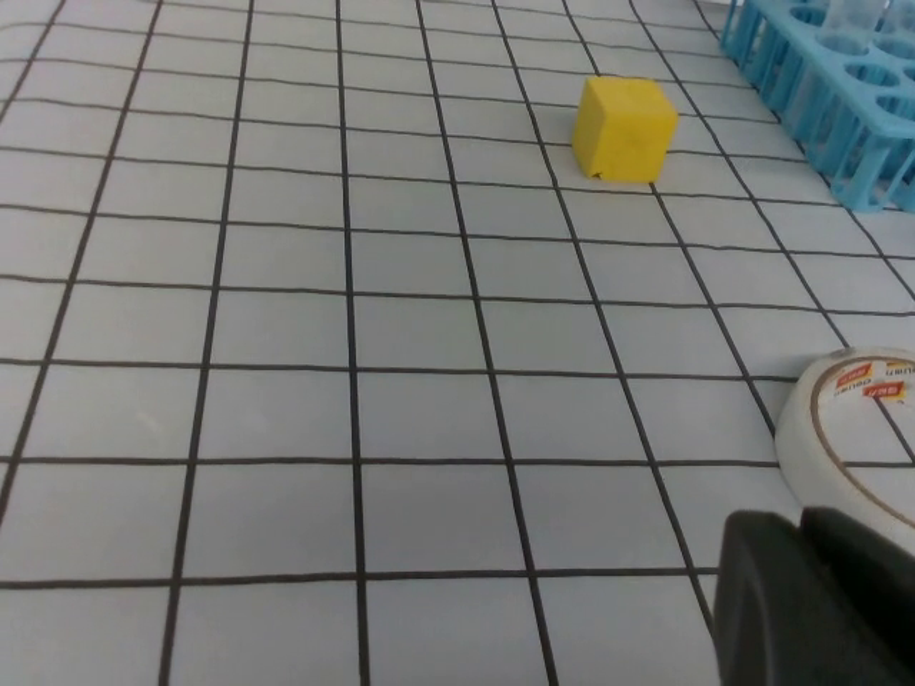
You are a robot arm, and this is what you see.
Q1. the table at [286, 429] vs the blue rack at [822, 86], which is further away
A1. blue rack

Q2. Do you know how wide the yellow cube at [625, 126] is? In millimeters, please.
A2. 50

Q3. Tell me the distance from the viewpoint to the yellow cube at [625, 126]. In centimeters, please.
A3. 42.1

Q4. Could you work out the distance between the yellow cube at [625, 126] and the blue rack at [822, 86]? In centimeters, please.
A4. 12.6

